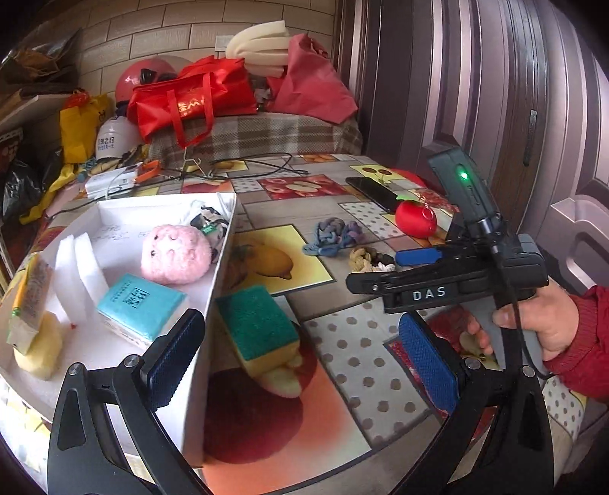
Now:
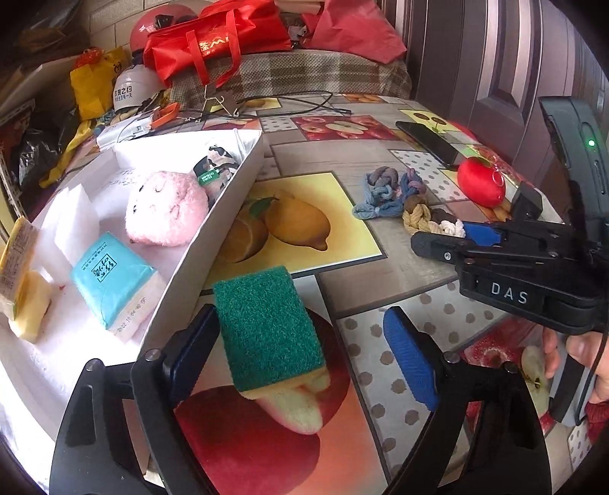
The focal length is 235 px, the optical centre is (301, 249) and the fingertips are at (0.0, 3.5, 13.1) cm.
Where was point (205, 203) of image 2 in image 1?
[210, 248]
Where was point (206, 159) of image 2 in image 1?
[200, 216]
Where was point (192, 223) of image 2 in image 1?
[205, 262]
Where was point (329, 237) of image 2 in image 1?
[292, 270]
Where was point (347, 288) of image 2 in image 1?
[308, 302]
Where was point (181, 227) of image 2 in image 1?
[197, 266]
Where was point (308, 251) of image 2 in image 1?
[278, 280]
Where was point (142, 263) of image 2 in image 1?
[173, 291]
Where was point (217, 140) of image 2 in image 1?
[203, 201]
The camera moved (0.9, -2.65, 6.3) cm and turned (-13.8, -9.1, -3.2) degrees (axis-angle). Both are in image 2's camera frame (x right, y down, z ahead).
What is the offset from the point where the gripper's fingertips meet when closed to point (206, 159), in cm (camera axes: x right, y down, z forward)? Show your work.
Same point in image 1: (200, 216)
Lens distortion: noticeable, but triangulation still works here
Without the rotation = (200, 216) rotated by (13.8, 9.1, 3.2) degrees = (240, 154)
Disparity in x = 240 - 206 = 34 px
Pixels from centre = 240 - 301 = -61 px
Depth = (focal length * move right - pixels from centre * move ahead) / disparity = (235 * 0.9 - (-61) * 6.3) / 34 = (211.5 - (-384.3)) / 34 = 595.8 / 34 = 17.5 cm
Right of the camera: about -7.9 cm
Down from the camera: about -7.6 cm
From the fingertips = (right, down, depth) - fingertips = (-7.9, -7.6, 17.5) - (0.0, 3.5, 13.1) = (-7.9, -11.1, 4.4) cm
Would the fingertips close on that exact spot? no
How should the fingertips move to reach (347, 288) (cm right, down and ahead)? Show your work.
Same point in image 1: (308, 302)
Lens distortion: small
Without the rotation = (308, 302) rotated by (13.8, 9.1, 3.2) degrees = (344, 246)
Disparity in y = 246 - 288 = -42 px
Pixels from centre = 246 - 249 = -3 px
Depth = (focal length * move down - pixels from centre * move ahead) / disparity = (235 * (-2.65) - (-3) * 6.3) / (-42) = (-622.75 - (-18.9)) / (-42) = -603.85 / (-42) = 14.4 cm
Right of the camera = (x - centre x) * depth / focal length = (347 - 301) * 14.4 / 235 = 2.8 cm
Down from the camera = (y - centre y) * depth / focal length = (288 - 249) * 14.4 / 235 = 2.4 cm
From the fingertips = (right, down, depth) - fingertips = (2.8, 2.4, 14.4) - (0.0, 3.5, 13.1) = (2.8, -1.1, 1.3) cm
Would the fingertips close on that exact spot? no
